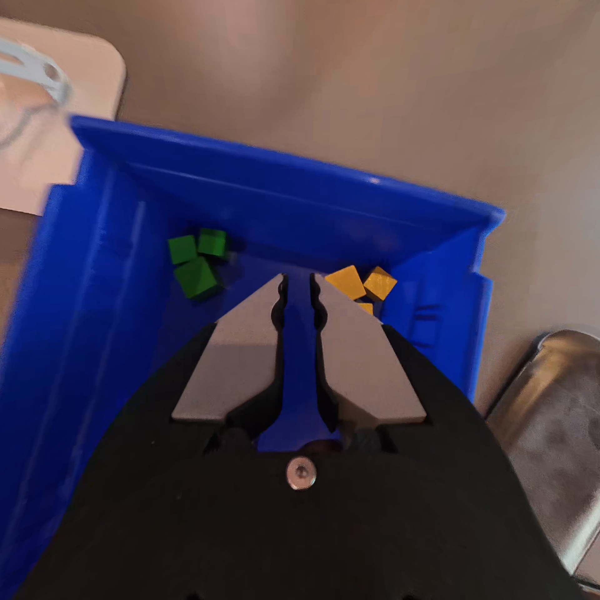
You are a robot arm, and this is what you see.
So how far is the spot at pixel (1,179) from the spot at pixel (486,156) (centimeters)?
42.8
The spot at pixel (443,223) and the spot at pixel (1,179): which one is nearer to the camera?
spot at pixel (443,223)
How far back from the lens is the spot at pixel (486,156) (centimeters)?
22.8
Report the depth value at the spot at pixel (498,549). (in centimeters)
4.1
